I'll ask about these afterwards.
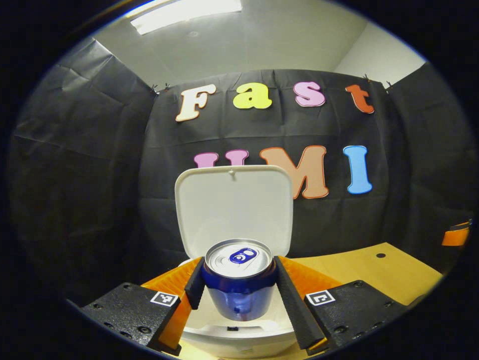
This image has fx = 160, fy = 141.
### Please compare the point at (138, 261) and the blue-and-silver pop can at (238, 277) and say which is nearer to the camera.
the blue-and-silver pop can at (238, 277)

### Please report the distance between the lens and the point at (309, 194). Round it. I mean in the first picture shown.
72 centimetres

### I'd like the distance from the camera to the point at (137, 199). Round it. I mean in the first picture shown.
81 centimetres

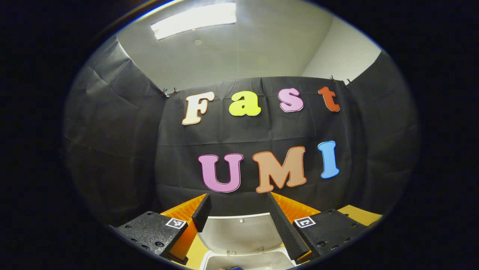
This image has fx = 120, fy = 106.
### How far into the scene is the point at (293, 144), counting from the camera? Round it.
69 centimetres

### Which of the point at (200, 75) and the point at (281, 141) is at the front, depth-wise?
the point at (281, 141)

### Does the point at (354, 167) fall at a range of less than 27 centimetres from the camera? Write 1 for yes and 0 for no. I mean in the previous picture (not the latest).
0

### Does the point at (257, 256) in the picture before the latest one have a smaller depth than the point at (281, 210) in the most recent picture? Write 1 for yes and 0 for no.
0

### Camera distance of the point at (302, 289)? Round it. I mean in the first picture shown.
7 centimetres

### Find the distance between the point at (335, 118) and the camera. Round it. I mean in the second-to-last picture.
70 centimetres

